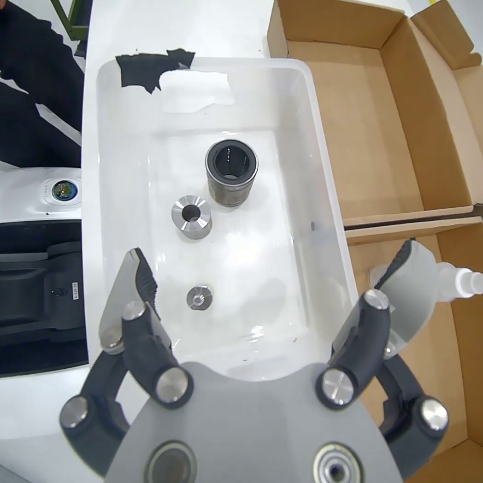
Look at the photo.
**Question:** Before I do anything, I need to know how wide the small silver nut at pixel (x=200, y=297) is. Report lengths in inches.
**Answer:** Approximately 1.1 in.

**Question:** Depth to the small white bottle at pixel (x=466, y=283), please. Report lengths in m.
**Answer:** Approximately 0.177 m.

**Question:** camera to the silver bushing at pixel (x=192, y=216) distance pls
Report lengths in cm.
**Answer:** Approximately 22.9 cm.

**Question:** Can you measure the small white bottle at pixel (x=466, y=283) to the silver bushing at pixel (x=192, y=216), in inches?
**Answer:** Approximately 10.2 in.

